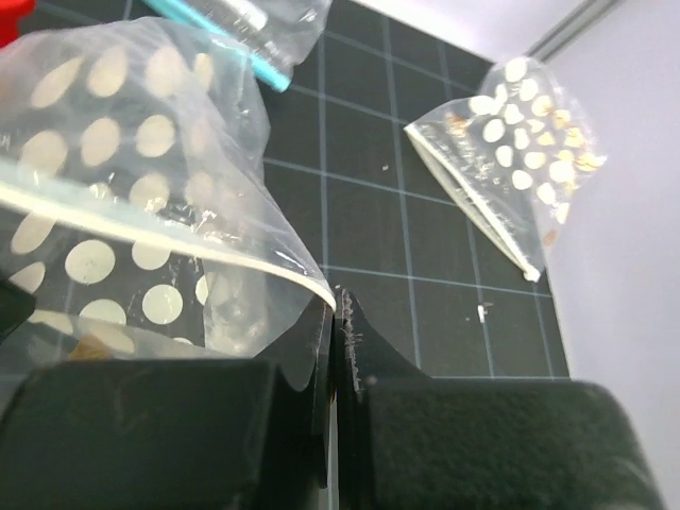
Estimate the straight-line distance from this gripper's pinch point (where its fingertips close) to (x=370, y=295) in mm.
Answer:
287

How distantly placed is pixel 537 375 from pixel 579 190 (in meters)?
0.292

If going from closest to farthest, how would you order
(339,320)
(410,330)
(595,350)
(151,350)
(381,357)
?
1. (381,357)
2. (339,320)
3. (151,350)
4. (410,330)
5. (595,350)

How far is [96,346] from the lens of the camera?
0.302 metres

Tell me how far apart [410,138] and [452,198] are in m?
0.094

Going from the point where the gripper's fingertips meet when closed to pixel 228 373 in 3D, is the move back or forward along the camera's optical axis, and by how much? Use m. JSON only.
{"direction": "back", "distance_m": 0.115}

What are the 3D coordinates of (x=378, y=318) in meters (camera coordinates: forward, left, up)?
(0.429, -0.038, -0.066)

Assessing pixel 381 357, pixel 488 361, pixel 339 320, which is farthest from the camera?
pixel 488 361

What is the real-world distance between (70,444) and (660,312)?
2.056 ft

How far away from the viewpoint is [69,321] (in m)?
0.302

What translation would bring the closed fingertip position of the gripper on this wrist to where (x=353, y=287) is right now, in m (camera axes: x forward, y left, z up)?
(0.277, -0.015, -0.016)

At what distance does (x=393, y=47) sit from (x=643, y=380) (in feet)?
1.800

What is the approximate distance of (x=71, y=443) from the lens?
0.030 meters

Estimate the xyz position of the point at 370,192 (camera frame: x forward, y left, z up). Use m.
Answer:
(0.480, -0.033, 0.071)

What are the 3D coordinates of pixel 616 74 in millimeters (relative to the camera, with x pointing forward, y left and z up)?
(594, -397, 259)

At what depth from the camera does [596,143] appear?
0.595 meters

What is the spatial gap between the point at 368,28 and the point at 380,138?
0.185 m

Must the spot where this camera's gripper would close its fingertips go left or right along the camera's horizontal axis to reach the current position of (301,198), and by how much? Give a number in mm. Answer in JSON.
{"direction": "left", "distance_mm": 39}

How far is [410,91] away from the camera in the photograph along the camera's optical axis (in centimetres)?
57.6

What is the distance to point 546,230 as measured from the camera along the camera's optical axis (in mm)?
555

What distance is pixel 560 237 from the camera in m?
0.610

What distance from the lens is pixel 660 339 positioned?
49.8 centimetres

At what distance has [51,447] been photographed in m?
0.030

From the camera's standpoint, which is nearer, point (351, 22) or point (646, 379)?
point (646, 379)

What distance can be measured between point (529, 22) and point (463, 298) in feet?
1.595

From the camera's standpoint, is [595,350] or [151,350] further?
[595,350]

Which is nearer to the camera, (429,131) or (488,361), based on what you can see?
(488,361)
